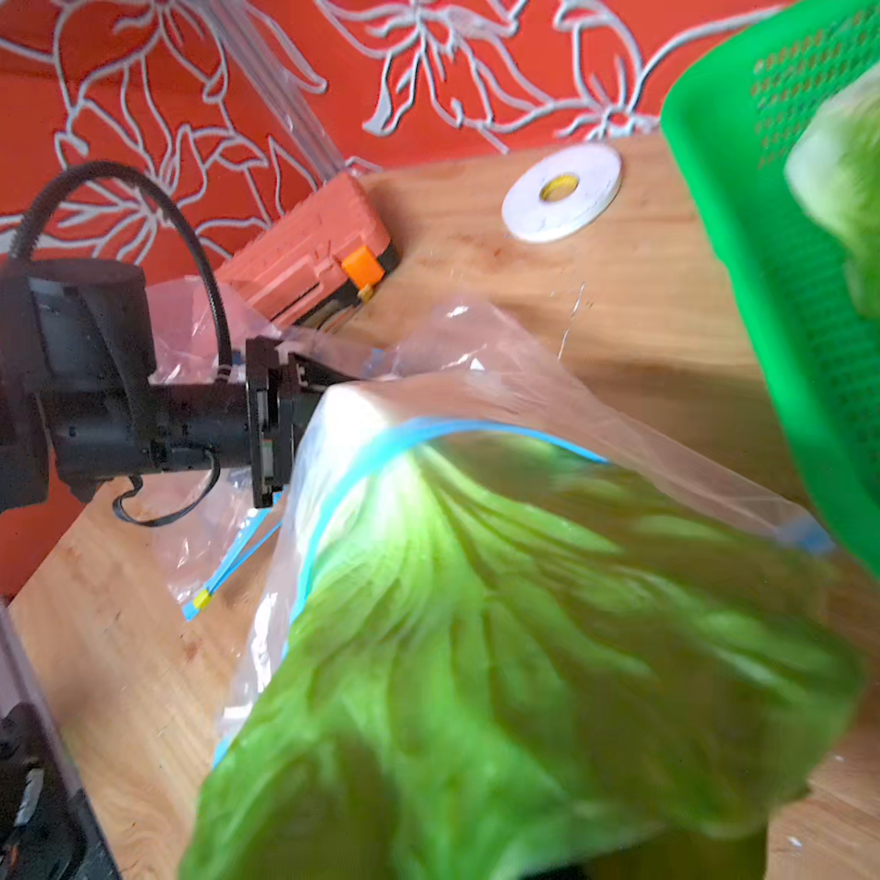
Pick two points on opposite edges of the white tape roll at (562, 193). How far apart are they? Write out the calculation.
Real size ≈ 12.4 cm
Edge pixels: (507, 227), (619, 158)
Size in the image = √((619 - 507)² + (227 - 158)²) = 132 px
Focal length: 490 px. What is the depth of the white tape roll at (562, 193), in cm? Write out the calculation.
Depth = focal length · real size / size in the image = 490 · 12.4 / 132 = 46.0 cm
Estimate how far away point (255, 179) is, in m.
0.752
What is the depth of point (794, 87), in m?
0.346
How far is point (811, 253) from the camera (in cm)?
33.4
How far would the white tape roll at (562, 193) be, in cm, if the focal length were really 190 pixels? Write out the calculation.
Depth = focal length · real size / size in the image = 190 · 12.4 / 132 = 17.8 cm
